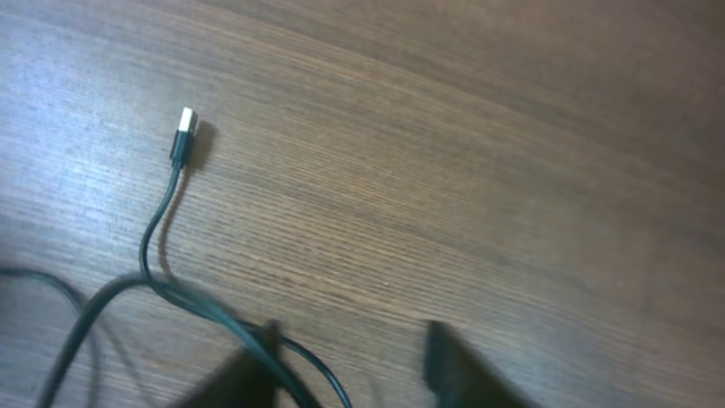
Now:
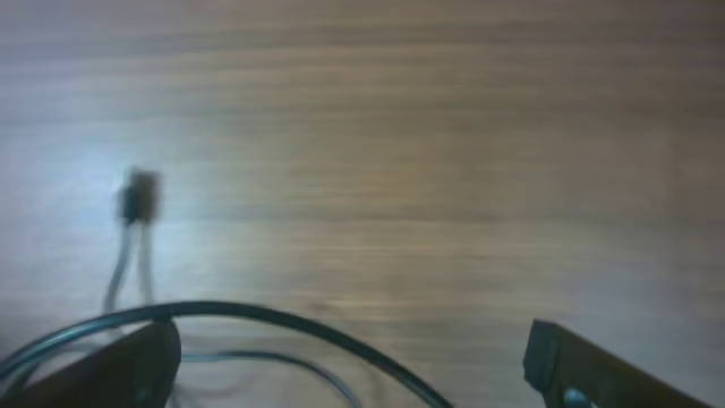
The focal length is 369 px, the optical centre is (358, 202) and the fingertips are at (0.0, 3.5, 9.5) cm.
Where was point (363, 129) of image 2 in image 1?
[420, 152]
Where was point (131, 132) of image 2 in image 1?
[202, 79]
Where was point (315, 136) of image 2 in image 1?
[374, 142]
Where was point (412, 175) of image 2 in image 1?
[451, 204]
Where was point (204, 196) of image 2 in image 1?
[254, 161]
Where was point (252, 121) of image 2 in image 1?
[318, 109]
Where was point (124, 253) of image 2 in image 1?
[169, 195]
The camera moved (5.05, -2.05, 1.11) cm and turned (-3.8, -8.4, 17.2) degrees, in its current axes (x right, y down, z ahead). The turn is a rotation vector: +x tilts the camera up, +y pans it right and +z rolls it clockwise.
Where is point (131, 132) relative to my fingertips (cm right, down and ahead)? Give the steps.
Same point in image 1: (202, 79)
Lens distortion: small
With the camera's turn undone = (202, 79) rotated by (3.8, 8.4, -17.2) degrees = (228, 102)
Shift in x = 228 − 131 = 97 px
Pixels from centre = 228 − 358 = -130 px
Depth = (focal length × move right − pixels from centre × move ahead) / shift = (369 × 5.05 − (-130) × 1.11) / 97 = (1863.45 − (-144.3)) / 97 = 2007.75 / 97 = 20.7 cm
Right of the camera ≈ -12.9 cm
Down from the camera ≈ -4.0 cm
Offset = (right, down, depth) − fingertips = (-12.9, -4.0, 20.7) − (0.0, 3.5, 9.5) = (-12.9, -7.5, 11.2) cm
Between the fingers? no
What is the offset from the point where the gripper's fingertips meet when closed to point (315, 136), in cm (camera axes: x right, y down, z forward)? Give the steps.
Same point in image 1: (374, 142)
Lens distortion: small
With the camera's turn undone = (374, 142) rotated by (3.8, 8.4, -17.2) degrees = (406, 106)
Shift in x = 406 − 315 = 91 px
Pixels from centre = 406 − 358 = 48 px
Depth = (focal length × move right − pixels from centre × move ahead) / shift = (369 × 5.05 − 48 × 1.11) / 91 = (1863.45 − 53.28) / 91 = 1810.17 / 91 = 19.9 cm
Right of the camera = (x − centre x) × depth / focal length = (315 − 358) × 19.9 / 369 = -2.3 cm
Down from the camera = (y − centre y) × depth / focal length = (136 − 202) × 19.9 / 369 = -3.6 cm
Offset = (right, down, depth) − fingertips = (-2.3, -3.6, 19.9) − (0.0, 3.5, 9.5) = (-2.3, -7.1, 10.4) cm
Between the fingers? no
